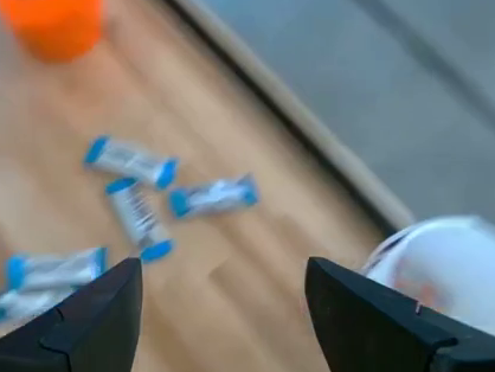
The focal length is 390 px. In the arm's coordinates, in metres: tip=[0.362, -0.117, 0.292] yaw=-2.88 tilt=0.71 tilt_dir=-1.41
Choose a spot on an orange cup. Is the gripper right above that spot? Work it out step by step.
Orange cup: pixel (52, 21)
Going straight down, the gripper lands at: (177, 324)
Offset right in the picture ≈ -0.139 m
Offset up in the picture ≈ 0.291 m
Picture right, in the arm's axes = (cos(yaw), sin(yaw)) = (cos(-2.88), sin(-2.88)) = (-0.966, -0.259)
Picture up, in the arm's axes = (-sin(yaw), cos(yaw)) = (0.259, -0.966)
Move = offset right × picture right + offset up × picture up = -0.139 × (-0.966, -0.259) + 0.291 × (0.259, -0.966) = (0.210, -0.245) m
Target = tip + move = (0.362, -0.117) + (0.210, -0.245) = (0.572, -0.362) m
Length of the move = √(0.210² + (-0.245)²) = 0.323 m
Lined up (within 0.02 m)? 0.323 ≥ 0.02, so no
